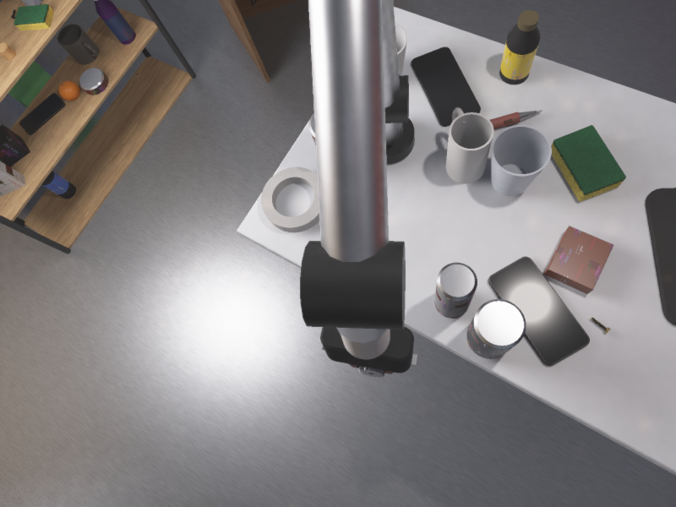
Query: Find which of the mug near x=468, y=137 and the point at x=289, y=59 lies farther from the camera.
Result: the point at x=289, y=59
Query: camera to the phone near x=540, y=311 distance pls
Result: 75.7 cm
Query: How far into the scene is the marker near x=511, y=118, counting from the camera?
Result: 85.5 cm
